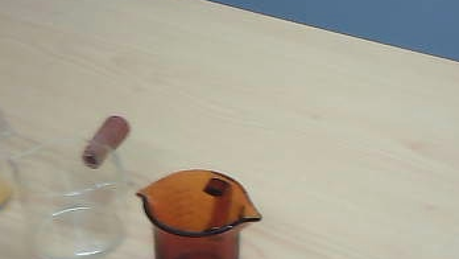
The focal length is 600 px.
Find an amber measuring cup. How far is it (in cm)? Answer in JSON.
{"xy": [198, 210], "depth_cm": 36.0}
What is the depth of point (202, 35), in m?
0.665
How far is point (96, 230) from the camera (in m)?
0.401
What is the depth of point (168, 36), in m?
0.654
